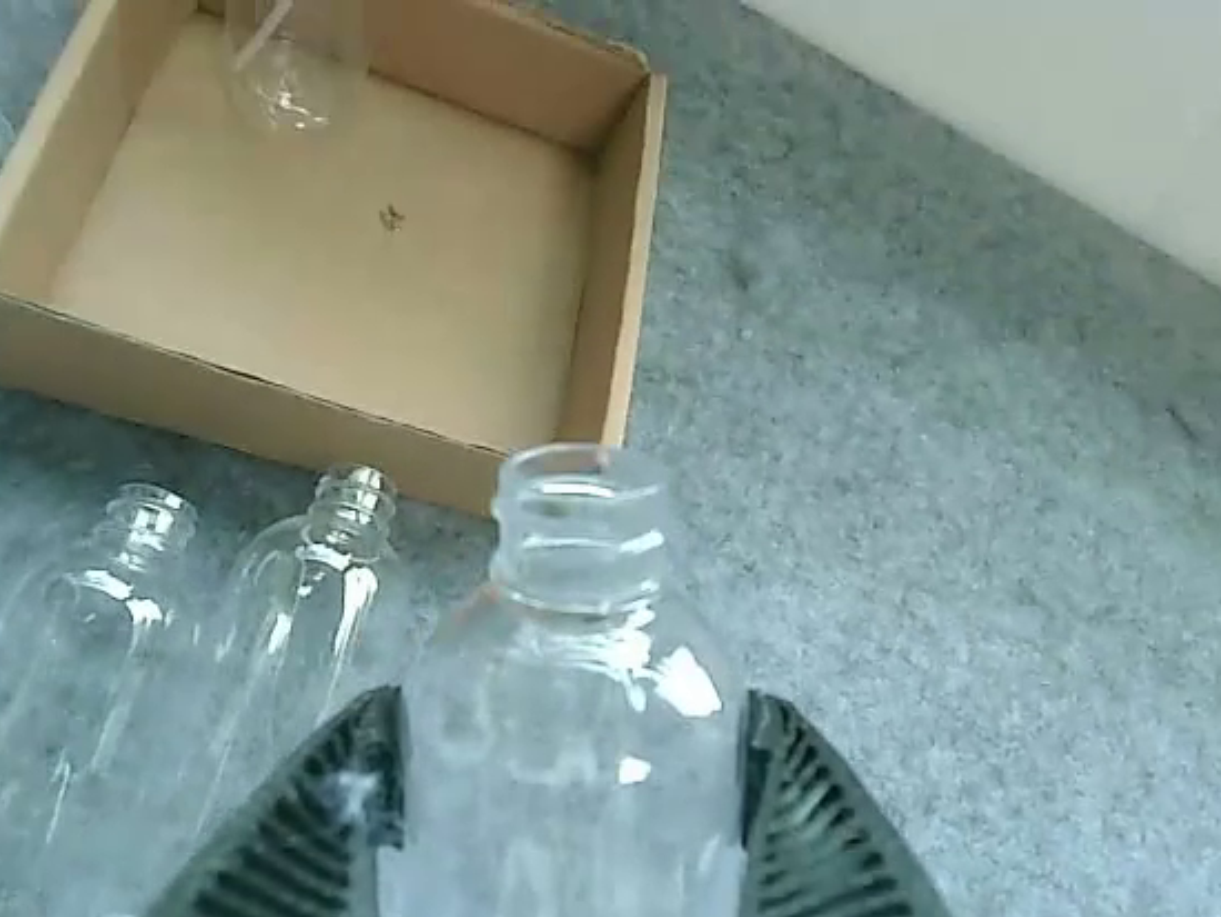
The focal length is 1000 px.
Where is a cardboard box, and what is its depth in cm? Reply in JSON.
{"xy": [176, 267], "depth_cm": 27.7}
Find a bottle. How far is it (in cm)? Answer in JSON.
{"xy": [49, 833], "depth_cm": 21.6}
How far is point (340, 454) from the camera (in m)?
0.259
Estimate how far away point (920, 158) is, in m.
0.422
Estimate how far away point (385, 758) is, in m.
0.112
